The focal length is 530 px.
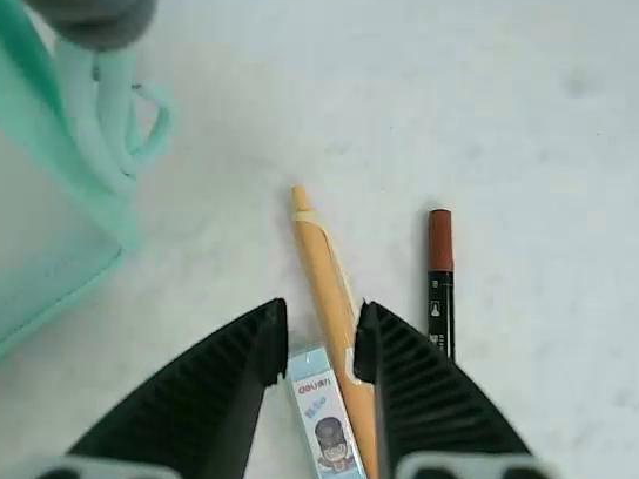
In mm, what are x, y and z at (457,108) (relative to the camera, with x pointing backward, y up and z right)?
(-254, 63, 66)

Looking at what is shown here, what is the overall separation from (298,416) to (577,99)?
8.10 inches

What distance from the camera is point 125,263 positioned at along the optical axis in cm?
21.2

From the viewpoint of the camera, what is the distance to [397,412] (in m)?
0.093

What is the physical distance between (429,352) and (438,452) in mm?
31

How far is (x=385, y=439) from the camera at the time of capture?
8.7cm

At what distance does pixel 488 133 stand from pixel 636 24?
113 mm

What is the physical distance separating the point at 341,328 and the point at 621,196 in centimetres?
15.9

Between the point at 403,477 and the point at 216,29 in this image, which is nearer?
the point at 403,477

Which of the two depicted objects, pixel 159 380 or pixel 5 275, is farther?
pixel 5 275

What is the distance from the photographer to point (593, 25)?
0.911 feet

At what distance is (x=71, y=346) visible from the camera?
204mm

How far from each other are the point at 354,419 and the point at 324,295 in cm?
5.0

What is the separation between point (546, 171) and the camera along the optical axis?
25.8 centimetres

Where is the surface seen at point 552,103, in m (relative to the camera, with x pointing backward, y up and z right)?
(-0.265, 0.068, 0.116)

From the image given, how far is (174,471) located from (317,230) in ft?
0.498

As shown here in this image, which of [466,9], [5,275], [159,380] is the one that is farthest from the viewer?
[466,9]

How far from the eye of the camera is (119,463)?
3.14 inches

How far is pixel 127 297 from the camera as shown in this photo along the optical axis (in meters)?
0.211

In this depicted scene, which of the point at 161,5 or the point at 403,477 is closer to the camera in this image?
the point at 403,477

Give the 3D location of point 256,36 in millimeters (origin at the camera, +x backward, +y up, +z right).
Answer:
(-241, 93, -29)

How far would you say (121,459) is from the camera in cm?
8.2

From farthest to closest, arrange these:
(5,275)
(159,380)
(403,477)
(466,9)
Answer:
(466,9) > (5,275) > (159,380) > (403,477)
